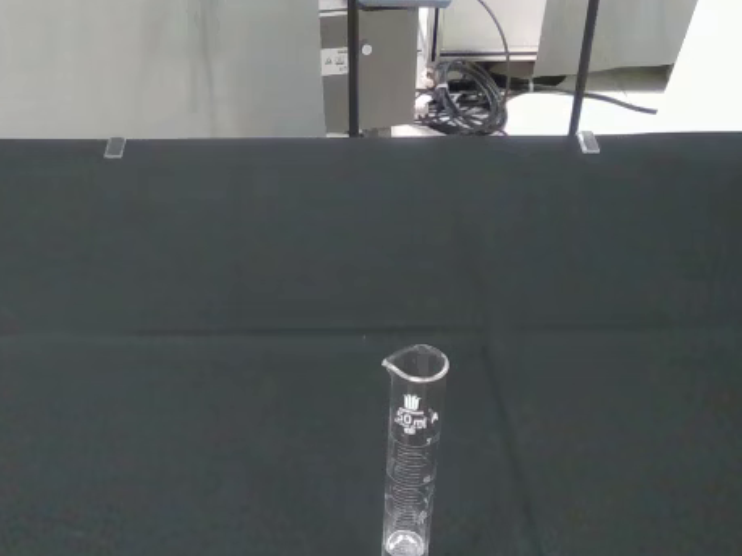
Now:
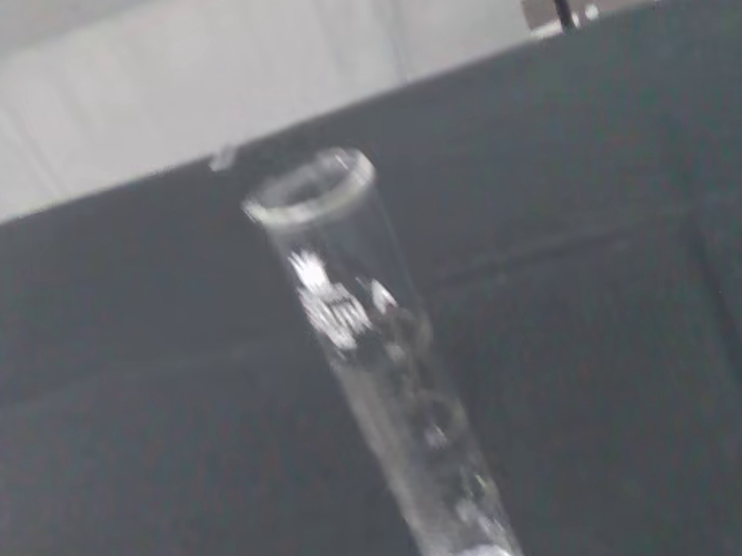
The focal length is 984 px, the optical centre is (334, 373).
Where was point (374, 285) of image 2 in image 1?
[434, 412]
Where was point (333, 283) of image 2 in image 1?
[419, 409]
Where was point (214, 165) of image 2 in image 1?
[106, 153]
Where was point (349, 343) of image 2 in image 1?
[412, 432]
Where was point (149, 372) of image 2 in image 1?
[88, 342]
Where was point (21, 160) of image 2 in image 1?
out of view
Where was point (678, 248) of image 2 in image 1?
[476, 350]
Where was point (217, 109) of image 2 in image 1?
[18, 33]
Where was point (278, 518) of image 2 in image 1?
[219, 478]
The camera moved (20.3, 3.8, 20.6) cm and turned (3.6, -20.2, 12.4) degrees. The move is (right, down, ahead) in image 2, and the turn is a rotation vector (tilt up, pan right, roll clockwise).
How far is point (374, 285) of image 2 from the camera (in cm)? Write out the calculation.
Match in image 1: (434, 412)
Lens distortion: small
With the camera's turn undone = (434, 412) rotated by (-3.6, 20.2, -12.4) degrees = (827, 416)
Disparity in x = 827 − 374 = 453 px
Pixels from centre = 827 − 334 = 493 px
Depth = (focal length × move right − pixels from centre × move ahead) / disparity = (984 × 20.3 − 493 × 20.6) / 453 = (19975.2 − 10155.8) / 453 = 9819.4 / 453 = 21.7 cm
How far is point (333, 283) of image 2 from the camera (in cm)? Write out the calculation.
Match in image 1: (419, 409)
Lens distortion: small
With the camera's turn undone = (419, 409) rotated by (-3.6, 20.2, -12.4) degrees = (808, 417)
Disparity in x = 808 − 333 = 475 px
Pixels from centre = 808 − 334 = 474 px
Depth = (focal length × move right − pixels from centre × move ahead) / disparity = (984 × 20.3 − 474 × 20.6) / 475 = (19975.2 − 9764.4) / 475 = 10210.8 / 475 = 21.5 cm
